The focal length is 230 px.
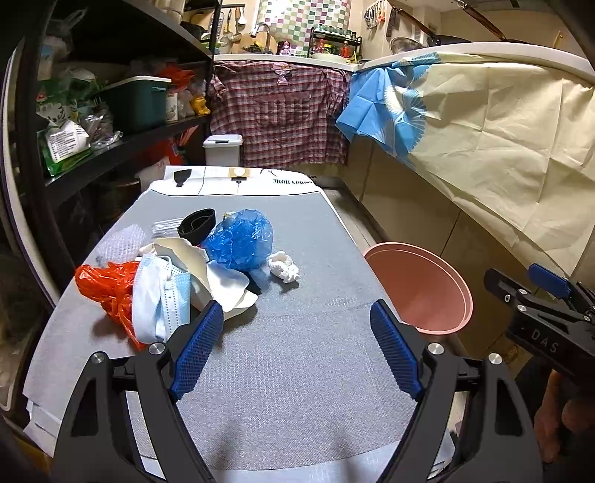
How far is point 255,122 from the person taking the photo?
114.2cm

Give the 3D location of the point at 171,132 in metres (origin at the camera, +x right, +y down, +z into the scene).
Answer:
(-0.429, -0.370, 0.624)

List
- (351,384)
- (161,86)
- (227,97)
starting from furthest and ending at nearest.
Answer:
(227,97) > (161,86) > (351,384)

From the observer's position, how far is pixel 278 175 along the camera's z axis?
614 millimetres

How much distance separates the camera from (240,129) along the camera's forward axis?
1151 mm

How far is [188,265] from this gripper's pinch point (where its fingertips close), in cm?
11.0

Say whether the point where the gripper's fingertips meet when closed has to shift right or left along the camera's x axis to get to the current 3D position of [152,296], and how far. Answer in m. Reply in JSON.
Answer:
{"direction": "left", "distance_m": 0.119}

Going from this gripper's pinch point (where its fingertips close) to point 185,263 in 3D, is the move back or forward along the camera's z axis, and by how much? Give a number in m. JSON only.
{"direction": "forward", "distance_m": 0.054}

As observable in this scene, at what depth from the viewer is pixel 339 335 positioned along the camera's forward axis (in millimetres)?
236

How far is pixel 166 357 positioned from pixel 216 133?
52.41 inches

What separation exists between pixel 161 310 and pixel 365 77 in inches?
47.93

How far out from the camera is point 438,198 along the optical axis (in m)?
0.57

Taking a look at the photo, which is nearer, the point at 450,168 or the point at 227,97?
the point at 450,168

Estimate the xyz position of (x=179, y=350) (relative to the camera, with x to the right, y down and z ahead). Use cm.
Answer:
(-4.5, 4.1, 7.1)

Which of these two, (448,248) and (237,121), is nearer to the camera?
(448,248)

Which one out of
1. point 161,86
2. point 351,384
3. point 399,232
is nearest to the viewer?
point 351,384

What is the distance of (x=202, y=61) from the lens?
2.892 ft

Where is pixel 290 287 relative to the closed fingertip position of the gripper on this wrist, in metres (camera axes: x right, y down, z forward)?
(-0.010, 0.024, 0.164)

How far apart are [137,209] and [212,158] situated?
717 millimetres

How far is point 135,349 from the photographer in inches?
6.92

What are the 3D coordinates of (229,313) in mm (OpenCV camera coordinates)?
(-72, 74, 223)

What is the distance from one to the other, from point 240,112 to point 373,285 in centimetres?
119.3

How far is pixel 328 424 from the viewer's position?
0.496ft

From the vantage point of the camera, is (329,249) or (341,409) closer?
(341,409)

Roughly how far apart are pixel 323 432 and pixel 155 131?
0.74m

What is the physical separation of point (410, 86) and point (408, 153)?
0.850 feet

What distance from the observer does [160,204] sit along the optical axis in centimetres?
43.4
